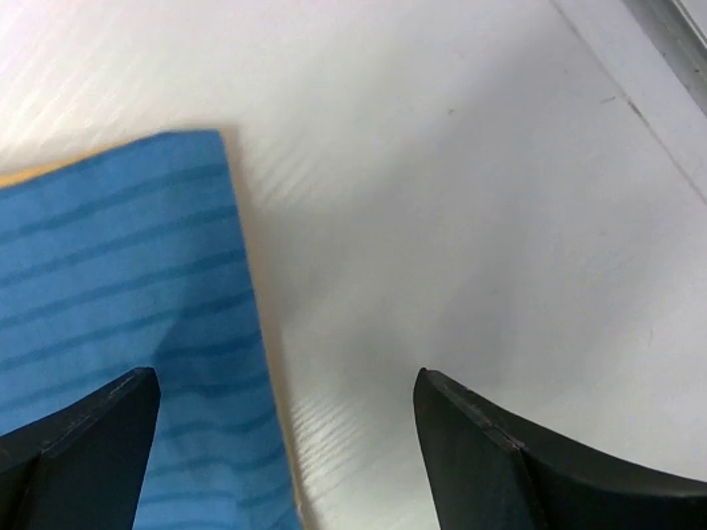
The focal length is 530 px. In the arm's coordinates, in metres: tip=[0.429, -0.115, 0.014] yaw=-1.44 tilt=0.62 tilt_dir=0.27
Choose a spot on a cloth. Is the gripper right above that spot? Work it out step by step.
Cloth: pixel (13, 296)
Spot straight below the gripper: (286, 368)
Gap right in the image ≈ -0.084 m
Gap up in the image ≈ 0.021 m
Image right, in the arm's axes = (cos(yaw), sin(yaw)) = (cos(-1.44), sin(-1.44)) = (0.130, -0.991)
Image up, in the arm's axes = (-sin(yaw), cos(yaw)) = (0.991, 0.130)
Move = gap right × image right + gap up × image up = -0.084 × (0.130, -0.991) + 0.021 × (0.991, 0.130) = (0.010, 0.086) m
New position = tip + move = (0.429, -0.115) + (0.010, 0.086) = (0.439, -0.029) m
Distance to move = √(0.010² + 0.086²) = 0.087 m
Lined up (within 0.02 m)? 0.087 ≥ 0.02, so no
